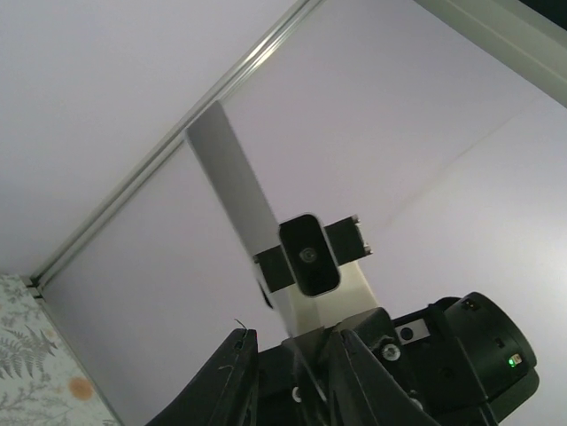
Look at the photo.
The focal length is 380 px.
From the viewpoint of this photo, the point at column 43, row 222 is 715 millimeters away.
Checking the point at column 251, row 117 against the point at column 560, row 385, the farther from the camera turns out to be the point at column 251, row 117.
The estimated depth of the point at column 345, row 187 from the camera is 708 millimeters.
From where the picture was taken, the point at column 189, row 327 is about 743 millimeters away.
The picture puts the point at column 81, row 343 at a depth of 778 millimeters.
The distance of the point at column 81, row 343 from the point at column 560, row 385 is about 860 millimeters.
